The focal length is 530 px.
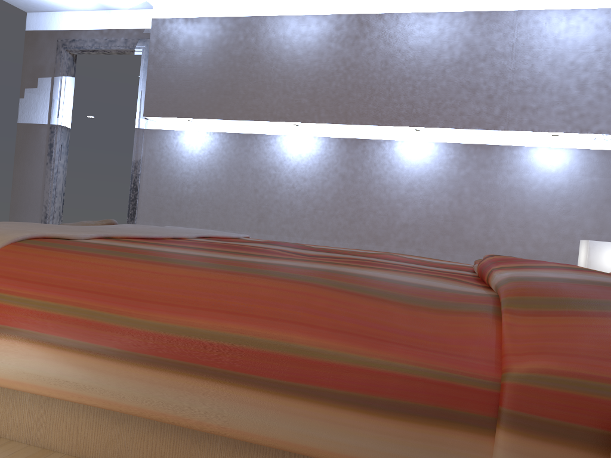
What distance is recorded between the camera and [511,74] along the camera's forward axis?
12.0 ft

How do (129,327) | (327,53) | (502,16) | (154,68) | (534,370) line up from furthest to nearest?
(154,68)
(327,53)
(502,16)
(129,327)
(534,370)

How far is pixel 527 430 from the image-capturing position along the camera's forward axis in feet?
3.00

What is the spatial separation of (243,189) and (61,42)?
7.72 ft

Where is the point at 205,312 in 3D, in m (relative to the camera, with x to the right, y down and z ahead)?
(-0.22, 0.18, 1.14)

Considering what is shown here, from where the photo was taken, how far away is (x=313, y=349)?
106cm

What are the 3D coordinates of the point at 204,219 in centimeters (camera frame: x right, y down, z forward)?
(-87, -8, 455)

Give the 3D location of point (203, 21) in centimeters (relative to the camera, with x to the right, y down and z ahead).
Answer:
(-83, -170, 434)

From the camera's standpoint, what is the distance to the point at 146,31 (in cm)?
474

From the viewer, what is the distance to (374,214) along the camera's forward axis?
4.14 m

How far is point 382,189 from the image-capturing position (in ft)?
13.5

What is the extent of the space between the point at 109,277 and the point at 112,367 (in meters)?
0.22

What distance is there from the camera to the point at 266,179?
440cm

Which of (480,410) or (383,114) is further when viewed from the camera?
(383,114)

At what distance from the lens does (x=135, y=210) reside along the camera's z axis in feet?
15.5

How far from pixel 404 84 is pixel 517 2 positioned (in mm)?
921

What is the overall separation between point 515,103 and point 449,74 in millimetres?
502

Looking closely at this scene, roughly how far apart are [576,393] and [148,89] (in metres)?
4.26

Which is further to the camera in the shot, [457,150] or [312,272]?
[457,150]

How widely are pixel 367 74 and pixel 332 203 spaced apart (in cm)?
102

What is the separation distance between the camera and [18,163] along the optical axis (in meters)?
5.13

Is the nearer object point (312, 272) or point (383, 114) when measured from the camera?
point (312, 272)

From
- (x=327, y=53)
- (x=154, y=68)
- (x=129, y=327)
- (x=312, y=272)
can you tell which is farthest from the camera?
(x=154, y=68)
